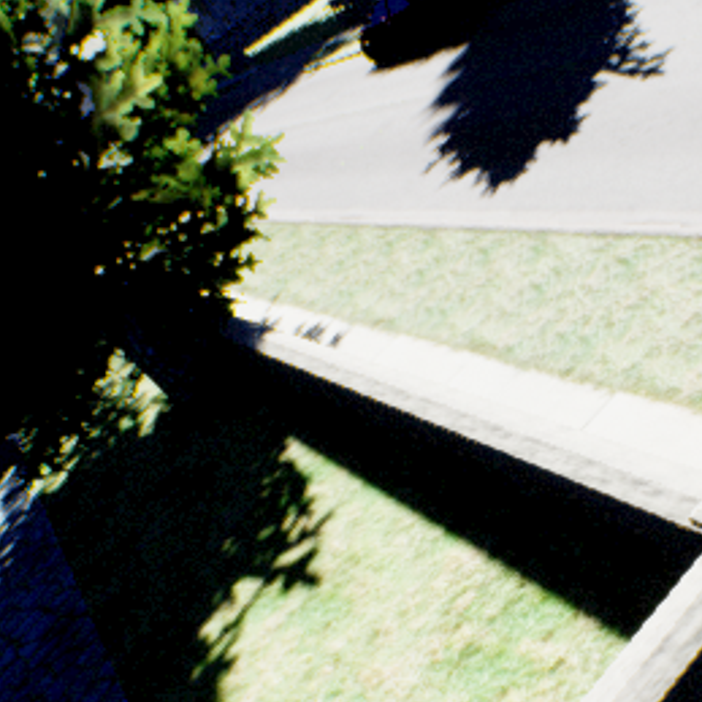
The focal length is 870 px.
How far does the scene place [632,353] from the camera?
6984mm

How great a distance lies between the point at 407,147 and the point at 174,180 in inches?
301

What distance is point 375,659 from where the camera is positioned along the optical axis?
6.26 metres

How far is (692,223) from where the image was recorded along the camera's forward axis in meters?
8.29

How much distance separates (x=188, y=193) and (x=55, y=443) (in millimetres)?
3324

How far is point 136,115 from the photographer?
13.2 metres

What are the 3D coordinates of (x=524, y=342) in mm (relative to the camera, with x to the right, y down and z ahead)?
(1711, -67, 8321)

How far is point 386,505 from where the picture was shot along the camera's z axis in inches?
308

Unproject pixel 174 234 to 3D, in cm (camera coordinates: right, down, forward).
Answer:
(-195, -131, 1137)

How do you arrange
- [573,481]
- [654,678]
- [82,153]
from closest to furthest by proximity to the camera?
[654,678]
[573,481]
[82,153]

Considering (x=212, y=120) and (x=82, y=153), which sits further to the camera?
(x=212, y=120)

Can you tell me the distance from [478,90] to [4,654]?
12822mm

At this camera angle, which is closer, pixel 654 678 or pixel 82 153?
pixel 654 678

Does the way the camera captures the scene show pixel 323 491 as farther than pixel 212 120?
No

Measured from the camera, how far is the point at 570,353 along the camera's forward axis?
762 centimetres

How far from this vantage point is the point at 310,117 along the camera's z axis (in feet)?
89.3

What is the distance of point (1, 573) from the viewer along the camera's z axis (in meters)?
12.8

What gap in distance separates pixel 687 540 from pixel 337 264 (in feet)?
33.1

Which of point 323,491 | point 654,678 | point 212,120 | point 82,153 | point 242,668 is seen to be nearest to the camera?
point 654,678

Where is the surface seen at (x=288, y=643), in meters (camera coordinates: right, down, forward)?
(-0.47, 2.41, 7.14)

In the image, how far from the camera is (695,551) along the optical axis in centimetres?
443

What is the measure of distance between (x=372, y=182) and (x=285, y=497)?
9.21 m

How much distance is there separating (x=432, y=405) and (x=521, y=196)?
226 inches
